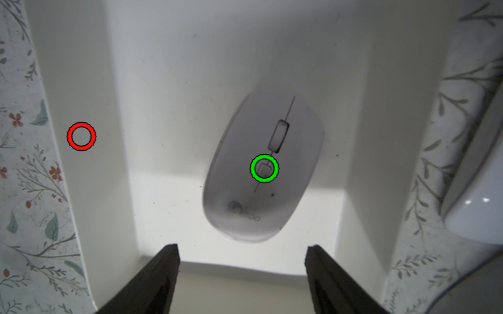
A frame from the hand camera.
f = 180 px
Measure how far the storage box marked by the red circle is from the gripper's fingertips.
~11.8 cm.
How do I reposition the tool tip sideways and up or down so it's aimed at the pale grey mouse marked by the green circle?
Right: 0.9 cm, then up: 3.7 cm.
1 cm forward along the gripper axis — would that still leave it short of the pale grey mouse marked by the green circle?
Yes.
